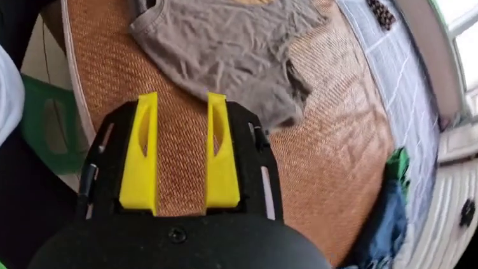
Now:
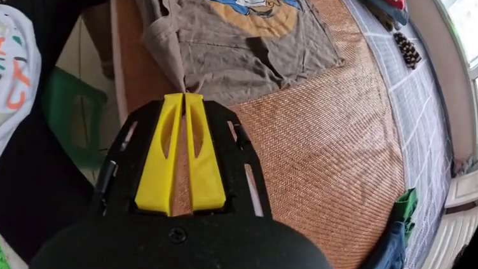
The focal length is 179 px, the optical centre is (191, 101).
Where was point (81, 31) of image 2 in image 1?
[43, 32]
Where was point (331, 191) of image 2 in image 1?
[317, 159]
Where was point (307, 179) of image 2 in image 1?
[290, 151]
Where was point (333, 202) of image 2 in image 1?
[321, 170]
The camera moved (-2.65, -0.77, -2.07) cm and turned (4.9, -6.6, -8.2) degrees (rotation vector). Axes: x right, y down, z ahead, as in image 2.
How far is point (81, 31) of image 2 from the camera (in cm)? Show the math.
In image 1: (43, 32)
Lens distortion: too large to triangulate
Depth: about 115.9 cm
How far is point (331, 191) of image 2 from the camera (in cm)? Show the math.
In image 1: (317, 159)
Lens distortion: too large to triangulate
Depth: about 31.6 cm
